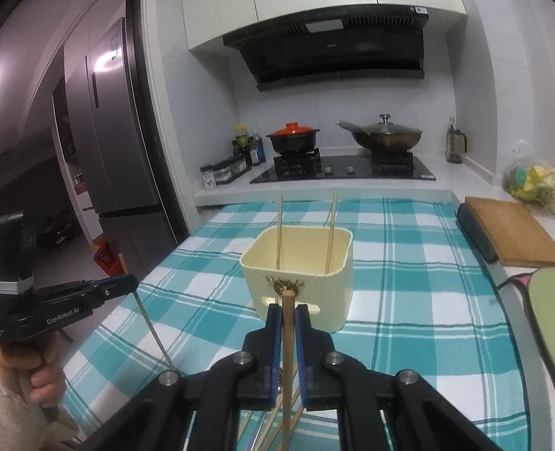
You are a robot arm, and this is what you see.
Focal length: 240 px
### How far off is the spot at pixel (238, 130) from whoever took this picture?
The camera is 133.7 centimetres from the spot at pixel (238, 130).

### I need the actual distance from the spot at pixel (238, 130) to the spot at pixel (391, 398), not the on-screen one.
It comes to 144.8 centimetres.

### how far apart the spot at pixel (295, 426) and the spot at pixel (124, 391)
~29.6 centimetres

